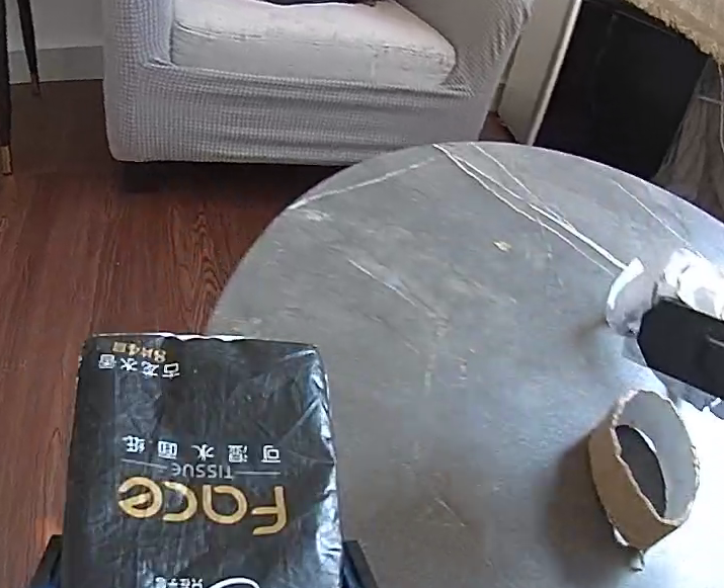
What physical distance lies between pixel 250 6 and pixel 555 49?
2.711 feet

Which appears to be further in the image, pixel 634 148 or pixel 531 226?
pixel 634 148

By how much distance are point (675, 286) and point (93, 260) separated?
0.965m

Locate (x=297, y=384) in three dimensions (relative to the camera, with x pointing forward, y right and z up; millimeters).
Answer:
(127, -13, -19)

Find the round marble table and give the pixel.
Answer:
(411, 292)

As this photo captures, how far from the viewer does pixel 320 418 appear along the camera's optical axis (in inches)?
4.86

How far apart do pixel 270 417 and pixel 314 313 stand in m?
0.113

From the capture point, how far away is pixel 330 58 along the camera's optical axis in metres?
0.961

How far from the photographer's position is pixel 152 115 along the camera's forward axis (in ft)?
3.119

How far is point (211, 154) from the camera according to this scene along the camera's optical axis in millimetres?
1037

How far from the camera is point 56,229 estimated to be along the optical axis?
3.295ft

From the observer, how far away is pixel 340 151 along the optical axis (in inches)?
43.30

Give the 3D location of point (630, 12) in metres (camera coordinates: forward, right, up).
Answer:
(1.351, 0.708, 0.712)

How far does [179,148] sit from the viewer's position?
101.1cm

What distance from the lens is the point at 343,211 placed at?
11.17 inches

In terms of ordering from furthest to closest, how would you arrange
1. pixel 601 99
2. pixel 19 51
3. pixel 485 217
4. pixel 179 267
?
pixel 601 99 > pixel 19 51 > pixel 179 267 > pixel 485 217

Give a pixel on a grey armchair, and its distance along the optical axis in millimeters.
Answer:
[290, 29], 930 millimeters

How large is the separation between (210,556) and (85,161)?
4.088 feet

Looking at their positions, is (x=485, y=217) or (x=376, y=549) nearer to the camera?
(x=376, y=549)
